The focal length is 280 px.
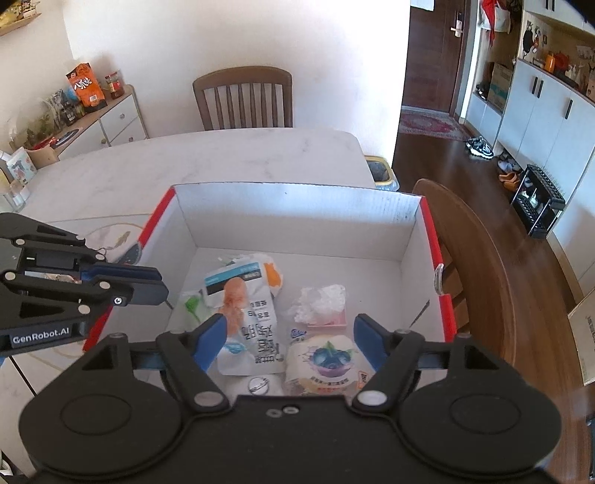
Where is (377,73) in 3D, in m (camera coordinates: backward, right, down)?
(-0.931, 0.351, -0.747)

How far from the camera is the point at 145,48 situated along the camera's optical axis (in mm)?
834

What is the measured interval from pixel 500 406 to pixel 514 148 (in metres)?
2.364

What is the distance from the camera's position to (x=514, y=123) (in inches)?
56.03

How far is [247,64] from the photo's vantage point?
0.940 metres

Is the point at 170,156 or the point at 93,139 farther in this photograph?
the point at 93,139

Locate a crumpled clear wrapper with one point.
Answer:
[321, 302]

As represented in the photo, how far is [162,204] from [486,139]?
8.749 feet

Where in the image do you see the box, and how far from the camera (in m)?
(297, 208), 0.282 m

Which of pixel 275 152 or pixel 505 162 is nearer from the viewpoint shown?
pixel 275 152

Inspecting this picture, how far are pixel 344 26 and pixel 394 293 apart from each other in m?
1.045

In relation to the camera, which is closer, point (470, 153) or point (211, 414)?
point (211, 414)

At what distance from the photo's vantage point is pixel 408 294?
0.888ft

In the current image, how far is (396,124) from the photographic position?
111.1cm

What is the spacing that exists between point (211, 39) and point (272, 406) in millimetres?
1243

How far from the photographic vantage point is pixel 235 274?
26.0 centimetres

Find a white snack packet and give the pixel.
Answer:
(253,317)

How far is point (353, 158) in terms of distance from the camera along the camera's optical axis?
0.477 meters

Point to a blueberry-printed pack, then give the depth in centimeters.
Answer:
(323, 366), 20.8 centimeters

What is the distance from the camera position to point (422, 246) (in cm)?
23.4

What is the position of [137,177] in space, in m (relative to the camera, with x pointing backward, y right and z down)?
(-0.485, -0.317, -0.155)
